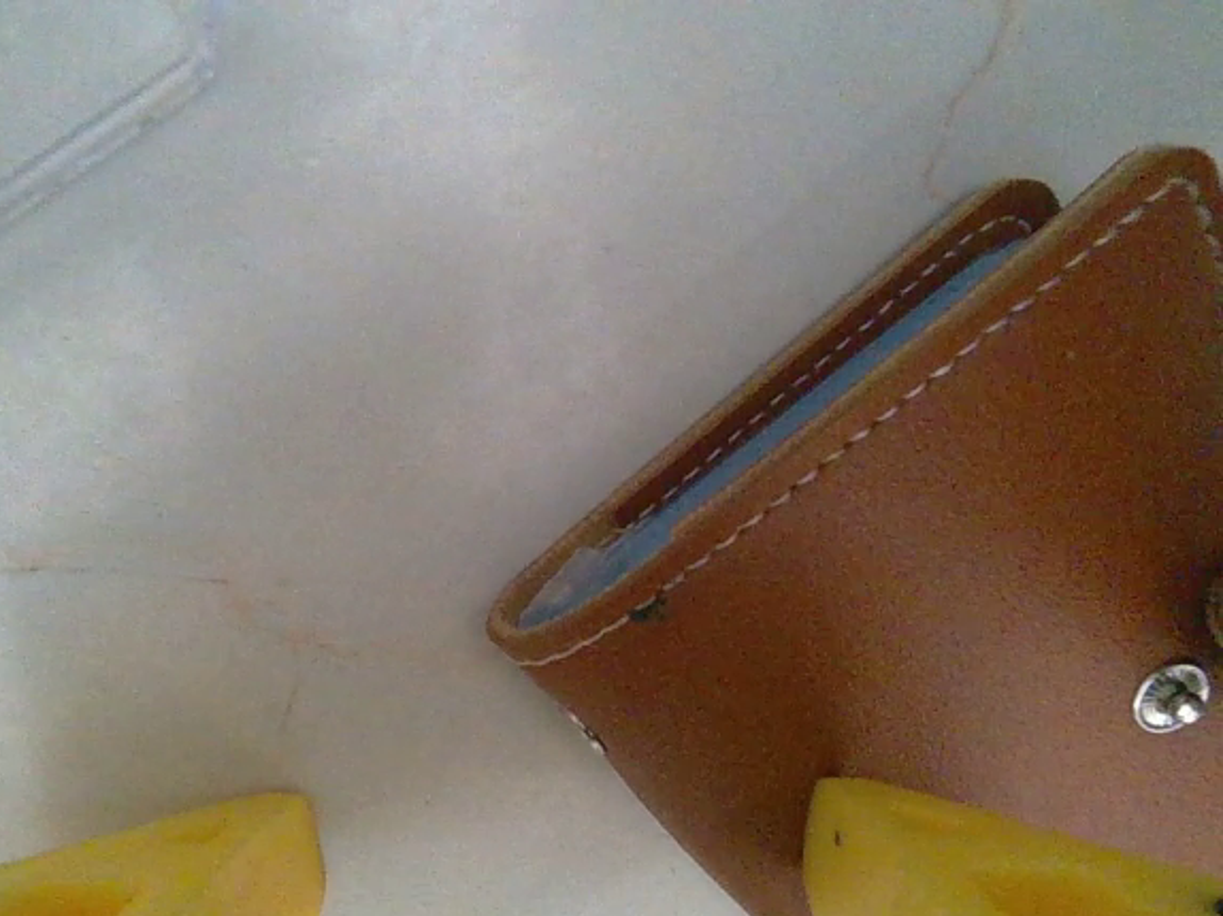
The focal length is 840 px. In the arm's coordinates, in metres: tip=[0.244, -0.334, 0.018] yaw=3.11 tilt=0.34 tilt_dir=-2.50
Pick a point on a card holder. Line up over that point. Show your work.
Card holder: at (932, 591)
Going straight down, the gripper lands at: (546, 800)
Gap right in the image ≈ 0.035 m
Gap up in the image ≈ 0.028 m
Image right, in the arm's axes = (cos(yaw), sin(yaw)) = (cos(3.11), sin(3.11)) = (-1.000, 0.032)
Image up, in the arm's axes = (-sin(yaw), cos(yaw)) = (-0.032, -1.000)
Move = gap right · image right + gap up · image up = 0.035 · (-1.000, 0.032) + 0.028 · (-0.032, -1.000) = (-0.036, -0.027) m
New position = tip + move = (0.244, -0.334) + (-0.036, -0.027) = (0.208, -0.361) m
Distance to move = √((-0.036)² + (-0.027)²) = 0.045 m
Lined up already (within 0.02 m)? 0.045 ≥ 0.02, so no
